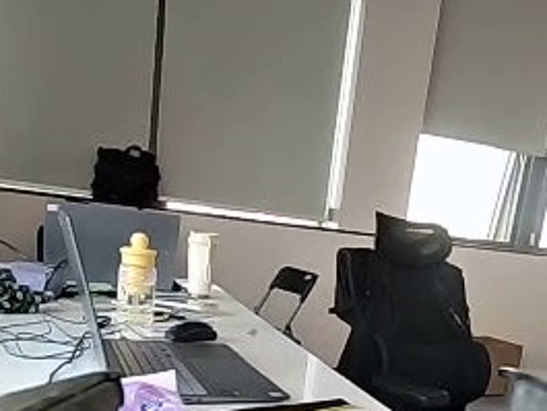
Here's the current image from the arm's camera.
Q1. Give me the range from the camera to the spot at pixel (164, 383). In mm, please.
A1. 638 millimeters

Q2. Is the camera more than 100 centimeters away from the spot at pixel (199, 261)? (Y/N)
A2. Y

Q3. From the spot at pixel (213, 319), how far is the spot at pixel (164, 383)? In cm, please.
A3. 76.6 centimeters

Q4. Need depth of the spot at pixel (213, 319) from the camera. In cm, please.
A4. 140.1 centimeters

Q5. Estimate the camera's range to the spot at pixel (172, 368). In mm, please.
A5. 947 millimeters

